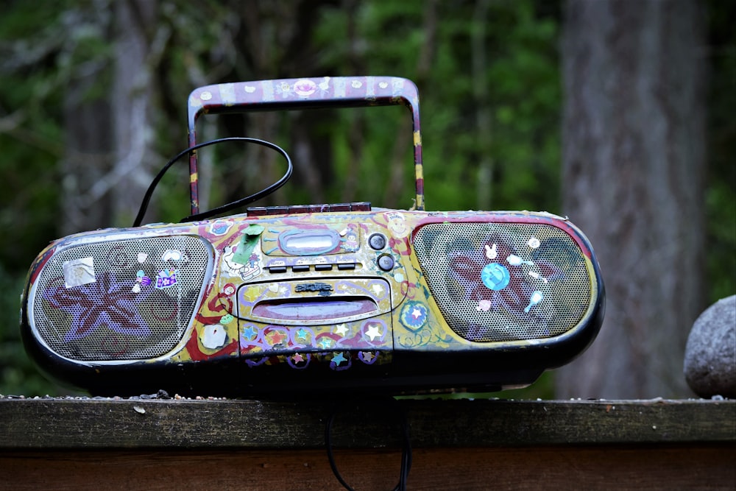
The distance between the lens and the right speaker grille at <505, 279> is 39.5 inches.
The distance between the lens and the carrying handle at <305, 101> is 43.9 inches.
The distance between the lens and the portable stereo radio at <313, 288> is 38.2 inches.
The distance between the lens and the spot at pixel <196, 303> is 38.7 inches.
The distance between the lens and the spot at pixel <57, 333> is 39.1 inches.
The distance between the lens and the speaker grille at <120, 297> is 39.0 inches.
